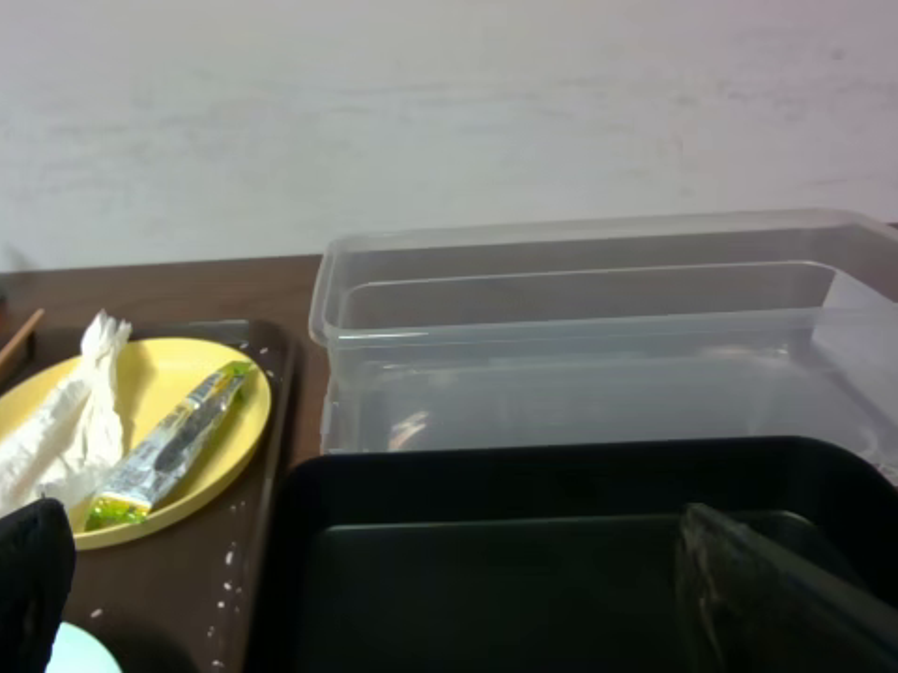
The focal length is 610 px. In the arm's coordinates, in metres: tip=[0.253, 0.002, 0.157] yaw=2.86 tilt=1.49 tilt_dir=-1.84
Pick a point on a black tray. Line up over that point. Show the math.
Black tray: at (463, 559)
Spot straight below the gripper: below the picture
Error right in the picture: about 0.028 m
Error up in the picture: about 0.130 m
Picture right, in the arm's axes = (cos(yaw), sin(yaw)) = (cos(2.86), sin(2.86)) = (-0.961, 0.278)
Picture up, in the arm's axes = (-sin(yaw), cos(yaw)) = (-0.278, -0.961)
Move = error right * picture right + error up * picture up = 0.028 * (-0.961, 0.278) + 0.130 * (-0.278, -0.961) = (-0.063, -0.117) m
Goal = tip + move = (0.253, 0.002) + (-0.063, -0.117) = (0.190, -0.115) m
Distance to move = sqrt((-0.063)^2 + (-0.117)^2) = 0.133 m
Already lined up (within 0.02 m)? 0.133 >= 0.02, so no
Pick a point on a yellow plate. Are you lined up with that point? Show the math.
Yellow plate: at (167, 365)
Spot straight below the gripper: below the picture
Error right in the picture: about -0.155 m
Error up in the picture: about 0.291 m
Picture right, in the arm's axes = (cos(yaw), sin(yaw)) = (cos(2.86), sin(2.86)) = (-0.961, 0.278)
Picture up, in the arm's axes = (-sin(yaw), cos(yaw)) = (-0.278, -0.961)
Move = error right * picture right + error up * picture up = -0.155 * (-0.961, 0.278) + 0.291 * (-0.278, -0.961) = (0.068, -0.323) m
Goal = tip + move = (0.253, 0.002) + (0.068, -0.323) = (0.321, -0.321) m
Distance to move = sqrt(0.068^2 + (-0.323)^2) = 0.330 m
Lined up (within 0.02 m)? 0.330 >= 0.02, so no
